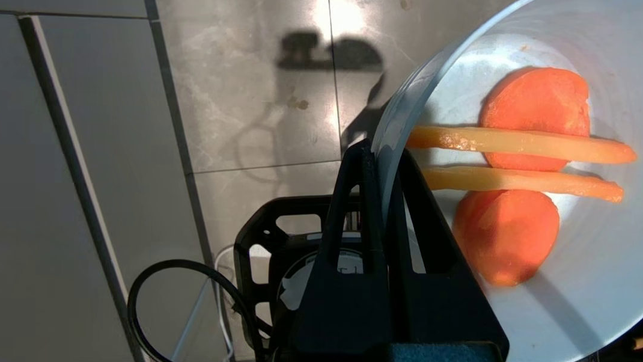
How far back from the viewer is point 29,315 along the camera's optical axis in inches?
16.90

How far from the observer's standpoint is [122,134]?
642 mm

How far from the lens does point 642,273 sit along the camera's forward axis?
0.185 metres

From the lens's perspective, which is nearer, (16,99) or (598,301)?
(598,301)

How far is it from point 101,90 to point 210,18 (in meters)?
0.351

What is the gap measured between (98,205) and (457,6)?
787 millimetres

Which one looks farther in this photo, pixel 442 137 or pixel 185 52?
pixel 185 52

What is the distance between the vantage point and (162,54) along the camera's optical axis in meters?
0.880

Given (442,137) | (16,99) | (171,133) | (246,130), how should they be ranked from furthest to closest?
1. (246,130)
2. (171,133)
3. (16,99)
4. (442,137)

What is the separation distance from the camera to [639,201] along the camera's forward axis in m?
0.193

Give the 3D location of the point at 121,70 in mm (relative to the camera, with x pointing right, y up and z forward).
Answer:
(-327, 182, 654)

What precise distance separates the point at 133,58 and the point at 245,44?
25.5 centimetres

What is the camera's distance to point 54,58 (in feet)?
1.623

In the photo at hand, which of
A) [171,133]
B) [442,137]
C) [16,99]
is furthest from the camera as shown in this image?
[171,133]

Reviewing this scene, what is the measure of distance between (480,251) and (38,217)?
0.469m

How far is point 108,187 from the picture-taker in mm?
587

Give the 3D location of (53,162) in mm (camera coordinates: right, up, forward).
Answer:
(-319, 23, 481)

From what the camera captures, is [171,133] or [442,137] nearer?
[442,137]

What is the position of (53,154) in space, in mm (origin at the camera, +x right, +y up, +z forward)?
(-319, 31, 481)

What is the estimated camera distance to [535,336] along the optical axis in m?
0.187

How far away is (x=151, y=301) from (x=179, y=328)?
131 mm

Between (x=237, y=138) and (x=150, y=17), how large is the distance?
1.038ft

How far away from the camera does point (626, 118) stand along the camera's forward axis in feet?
0.624
